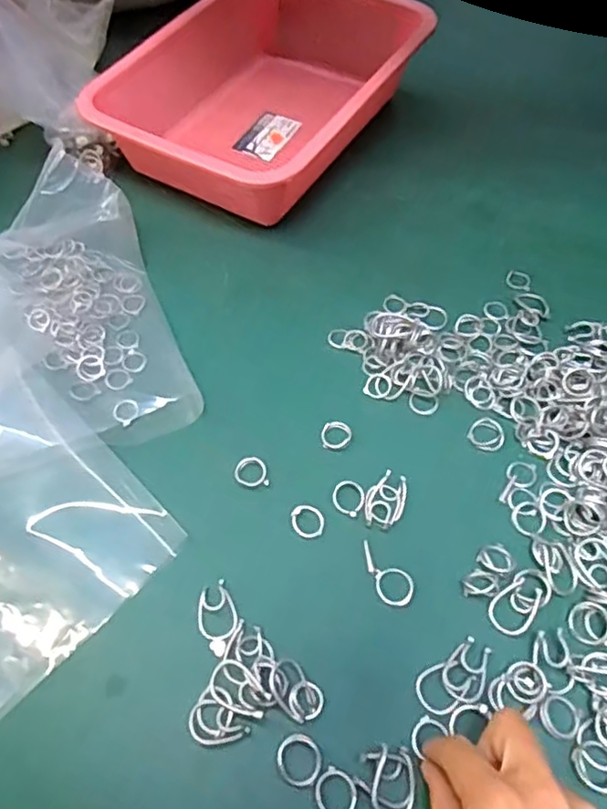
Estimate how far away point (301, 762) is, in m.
0.324
